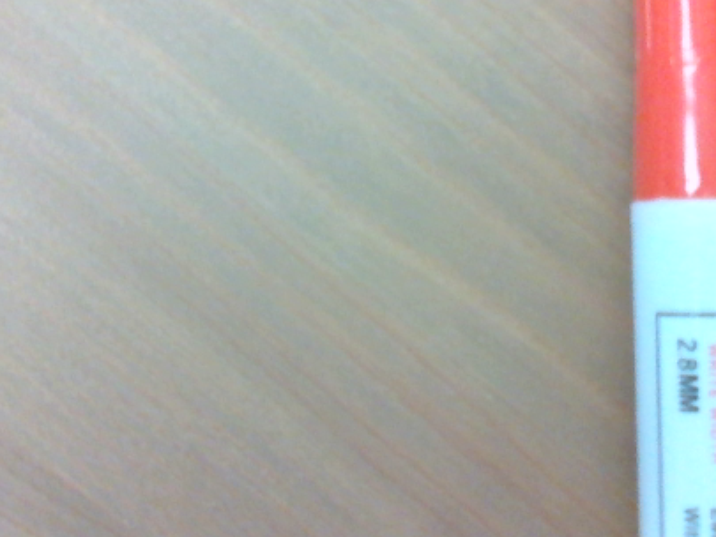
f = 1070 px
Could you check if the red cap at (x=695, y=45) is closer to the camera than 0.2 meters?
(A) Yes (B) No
A
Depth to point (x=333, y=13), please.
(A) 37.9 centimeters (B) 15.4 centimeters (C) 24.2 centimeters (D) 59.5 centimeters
B
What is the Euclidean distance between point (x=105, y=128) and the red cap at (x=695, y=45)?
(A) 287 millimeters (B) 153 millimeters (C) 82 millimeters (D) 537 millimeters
C
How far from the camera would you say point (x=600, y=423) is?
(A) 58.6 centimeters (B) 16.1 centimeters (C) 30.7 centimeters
B
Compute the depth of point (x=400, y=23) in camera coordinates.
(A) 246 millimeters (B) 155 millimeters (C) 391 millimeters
B
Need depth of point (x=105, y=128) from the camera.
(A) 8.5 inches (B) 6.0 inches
B
